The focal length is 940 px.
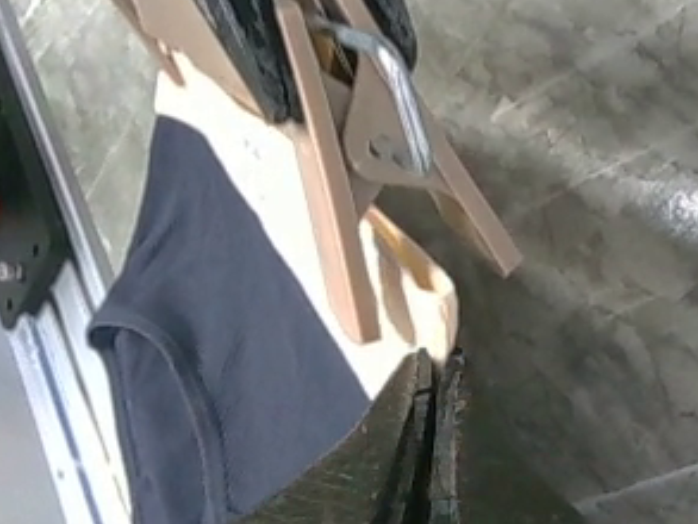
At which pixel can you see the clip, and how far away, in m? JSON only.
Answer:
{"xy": [387, 139], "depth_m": 0.140}

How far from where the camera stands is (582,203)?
9.24 inches

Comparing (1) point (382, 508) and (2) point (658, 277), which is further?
(2) point (658, 277)

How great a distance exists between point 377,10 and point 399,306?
47mm

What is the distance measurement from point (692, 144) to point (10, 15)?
1.436 ft

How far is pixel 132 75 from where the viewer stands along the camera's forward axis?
0.428 m

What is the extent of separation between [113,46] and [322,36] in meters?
0.329

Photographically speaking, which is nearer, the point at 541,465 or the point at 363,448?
the point at 363,448

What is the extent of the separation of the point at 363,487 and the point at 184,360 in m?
0.280

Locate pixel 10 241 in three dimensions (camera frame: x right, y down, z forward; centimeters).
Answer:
(-16.8, -1.0, 49.7)

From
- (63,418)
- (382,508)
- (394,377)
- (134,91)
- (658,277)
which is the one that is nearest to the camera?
(382,508)

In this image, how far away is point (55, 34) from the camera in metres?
0.493

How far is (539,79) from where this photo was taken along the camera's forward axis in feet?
0.811

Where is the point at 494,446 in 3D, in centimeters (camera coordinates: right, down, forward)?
(1.6, 2.0, 10.2)

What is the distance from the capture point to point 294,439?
0.317 metres

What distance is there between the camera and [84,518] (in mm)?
438

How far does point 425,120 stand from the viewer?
0.139 meters

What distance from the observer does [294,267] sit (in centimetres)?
31.9
